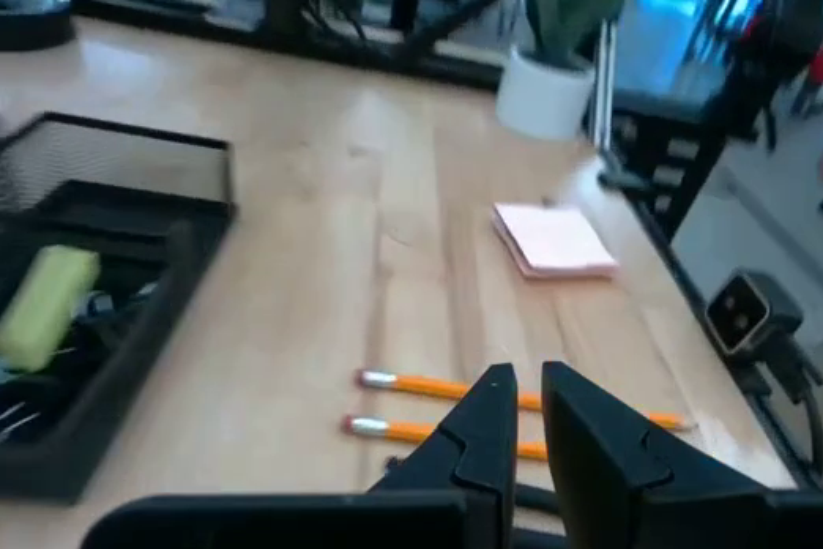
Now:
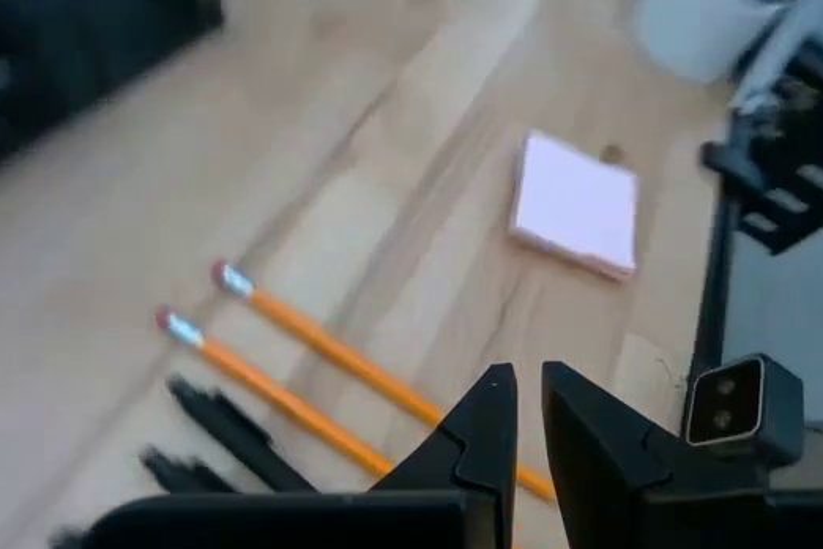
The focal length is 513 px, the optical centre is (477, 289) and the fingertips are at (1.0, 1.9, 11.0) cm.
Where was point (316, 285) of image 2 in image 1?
[428, 359]
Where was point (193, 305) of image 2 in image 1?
[355, 407]
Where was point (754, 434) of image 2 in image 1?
[769, 314]
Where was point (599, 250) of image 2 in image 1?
[589, 259]
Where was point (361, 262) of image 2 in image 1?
[446, 332]
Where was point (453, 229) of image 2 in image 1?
[487, 287]
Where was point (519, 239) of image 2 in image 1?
[534, 275]
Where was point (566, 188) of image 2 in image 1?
[544, 228]
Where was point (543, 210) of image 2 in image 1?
[543, 247]
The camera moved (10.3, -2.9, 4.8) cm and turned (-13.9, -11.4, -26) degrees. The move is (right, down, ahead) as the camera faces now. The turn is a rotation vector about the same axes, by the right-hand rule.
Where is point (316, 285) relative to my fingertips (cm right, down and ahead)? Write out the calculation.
Same point in image 1: (428, 359)
Lens distortion: small
Corrected for the turn = (428, 359) rotated by (13.9, 11.4, 26) degrees = (530, 232)
Parallax in x = 530 - 316 = 214 px
Pixels from centre = 530 - 477 = 53 px
Depth = (focal length * move right - pixels from centre * move ahead) / parallax = (513 * 10.3 - 53 * 4.8) / 214 = (5283.9 - 254.4) / 214 = 5029.5 / 214 = 23.5 cm
Right of the camera = (x - centre x) * depth / focal length = (316 - 477) * 23.5 / 513 = -7.4 cm
Down from the camera = (y - centre y) * depth / focal length = (285 - 289) * 23.5 / 513 = -0.2 cm
Offset = (right, down, depth) - fingertips = (-7.4, -0.2, 23.5) - (1.0, 1.9, 11.0) = (-8.4, -2.1, 12.5) cm
Between the fingers? no
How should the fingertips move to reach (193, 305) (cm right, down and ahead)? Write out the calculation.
Same point in image 1: (355, 407)
Lens distortion: small
Corrected for the turn = (355, 407) rotated by (13.9, 11.4, 26) degrees = (447, 243)
Parallax in x = 447 - 193 = 254 px
Pixels from centre = 447 - 477 = -30 px
Depth = (focal length * move right - pixels from centre * move ahead) / parallax = (513 * 10.3 - (-30) * 4.8) / 254 = (5283.9 - (-144)) / 254 = 5427.9 / 254 = 21.4 cm
Right of the camera = (x - centre x) * depth / focal length = (193 - 477) * 21.4 / 513 = -11.8 cm
Down from the camera = (y - centre y) * depth / focal length = (305 - 289) * 21.4 / 513 = 0.7 cm
Offset = (right, down, depth) - fingertips = (-11.8, 0.7, 21.4) - (1.0, 1.9, 11.0) = (-12.8, -1.2, 10.4) cm
Between the fingers? no
